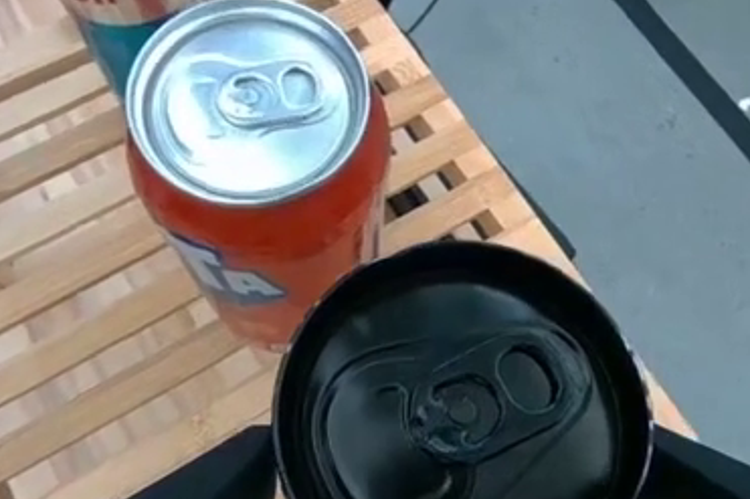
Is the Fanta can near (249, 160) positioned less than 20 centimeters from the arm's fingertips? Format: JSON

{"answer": true}

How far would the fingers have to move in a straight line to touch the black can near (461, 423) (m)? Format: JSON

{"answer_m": 0.017}

